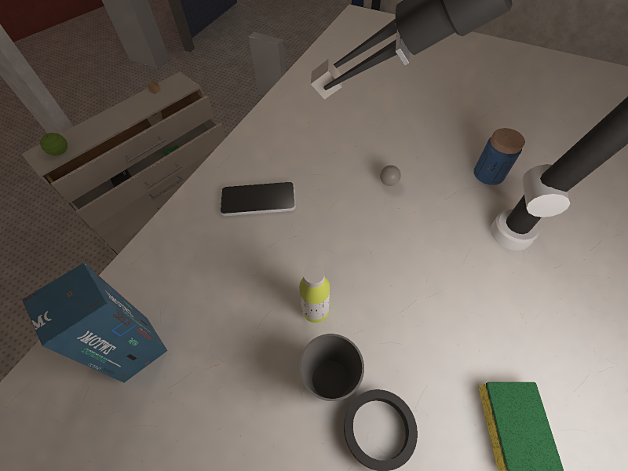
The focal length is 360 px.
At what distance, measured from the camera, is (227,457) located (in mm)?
502

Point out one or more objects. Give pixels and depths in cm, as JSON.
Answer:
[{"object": "phone", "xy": [257, 198], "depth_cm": 74.2}, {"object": "cup", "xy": [331, 367], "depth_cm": 56.1}, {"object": "sponge", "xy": [519, 427], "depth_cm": 48.4}, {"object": "block", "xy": [325, 78], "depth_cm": 47.9}]

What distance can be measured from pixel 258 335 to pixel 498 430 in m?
0.367

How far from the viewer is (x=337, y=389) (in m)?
0.543

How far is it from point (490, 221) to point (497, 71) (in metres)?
0.514

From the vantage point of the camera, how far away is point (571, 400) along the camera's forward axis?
1.746 feet

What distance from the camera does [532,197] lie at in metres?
0.565

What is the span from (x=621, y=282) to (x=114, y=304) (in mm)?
805

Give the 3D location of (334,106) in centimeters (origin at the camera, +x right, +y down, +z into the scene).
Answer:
(5.0, -32.5, 91.0)

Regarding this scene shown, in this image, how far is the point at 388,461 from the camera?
47.5 centimetres

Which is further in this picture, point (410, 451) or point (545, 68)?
point (545, 68)

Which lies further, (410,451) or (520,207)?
(520,207)

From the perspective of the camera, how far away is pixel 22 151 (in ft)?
7.052

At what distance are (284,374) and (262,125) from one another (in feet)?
1.912

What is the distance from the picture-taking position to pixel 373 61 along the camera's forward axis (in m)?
0.433

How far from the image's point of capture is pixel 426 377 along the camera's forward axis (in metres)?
0.553

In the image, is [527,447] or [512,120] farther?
[512,120]

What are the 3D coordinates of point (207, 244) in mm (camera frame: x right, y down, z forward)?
(-204, 17, 693)
